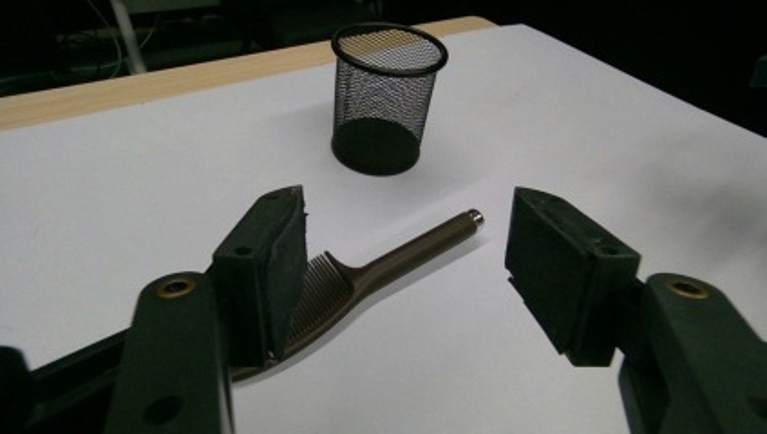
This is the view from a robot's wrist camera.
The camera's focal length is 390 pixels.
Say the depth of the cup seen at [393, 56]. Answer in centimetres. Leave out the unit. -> 33.7
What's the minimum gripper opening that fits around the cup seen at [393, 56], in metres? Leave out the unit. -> 0.074
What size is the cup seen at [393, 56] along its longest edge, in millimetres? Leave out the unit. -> 125
